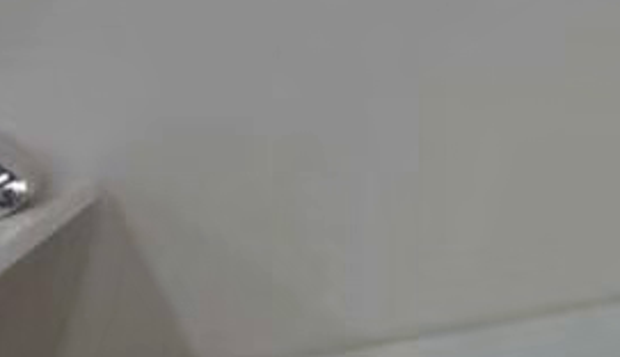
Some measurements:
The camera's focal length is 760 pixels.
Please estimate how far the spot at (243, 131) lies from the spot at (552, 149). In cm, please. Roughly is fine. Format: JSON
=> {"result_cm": 27}
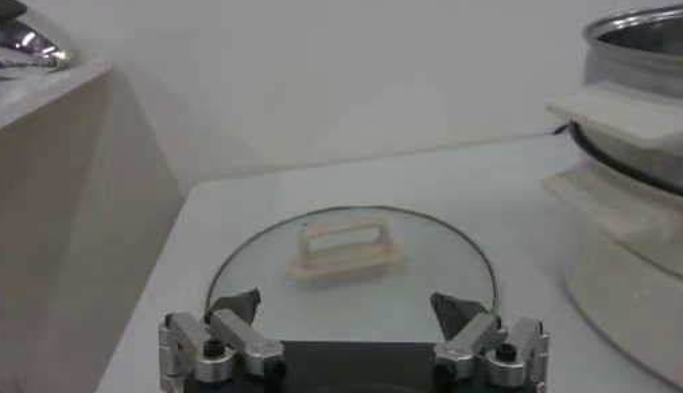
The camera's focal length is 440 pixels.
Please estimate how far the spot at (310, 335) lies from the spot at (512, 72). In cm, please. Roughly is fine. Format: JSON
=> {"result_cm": 50}
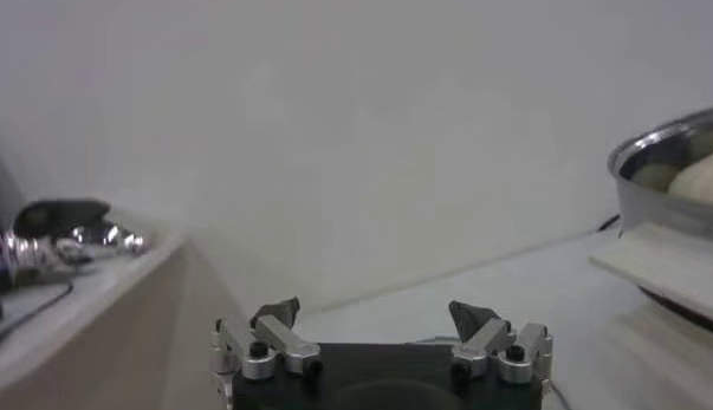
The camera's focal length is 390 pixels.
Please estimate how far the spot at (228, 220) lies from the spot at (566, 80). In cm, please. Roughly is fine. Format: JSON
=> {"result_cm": 56}
